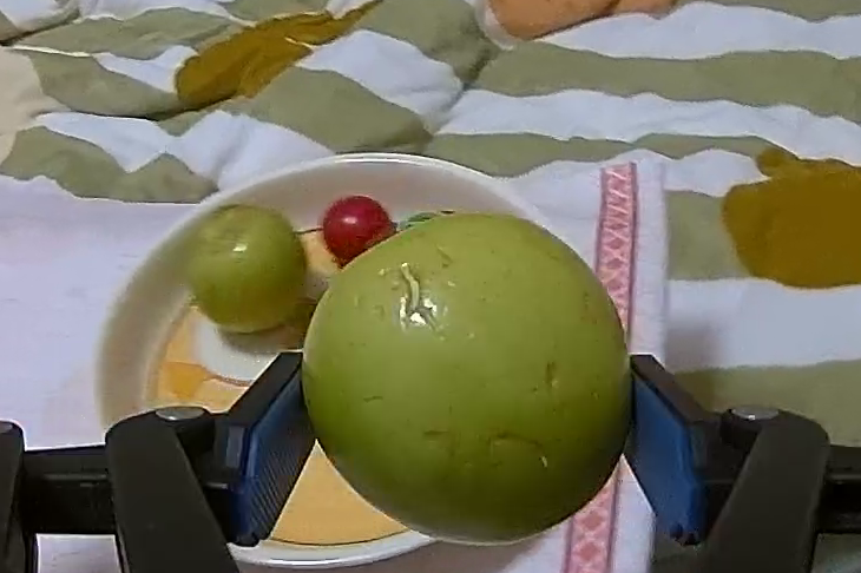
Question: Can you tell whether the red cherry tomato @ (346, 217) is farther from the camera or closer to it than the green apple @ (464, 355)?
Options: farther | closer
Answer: farther

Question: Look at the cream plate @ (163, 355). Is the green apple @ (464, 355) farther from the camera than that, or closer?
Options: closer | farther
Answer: closer

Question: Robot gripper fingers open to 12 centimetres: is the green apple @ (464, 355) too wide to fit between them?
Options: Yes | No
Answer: No

